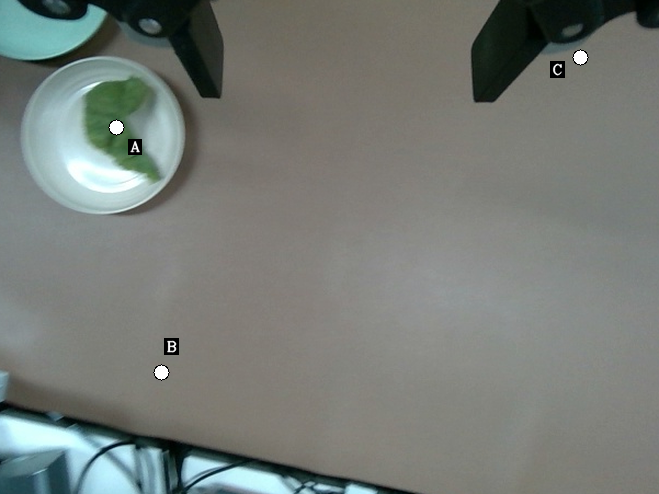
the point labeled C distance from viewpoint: 57 cm
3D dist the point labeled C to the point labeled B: 70 cm
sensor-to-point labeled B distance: 56 cm
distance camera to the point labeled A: 52 cm
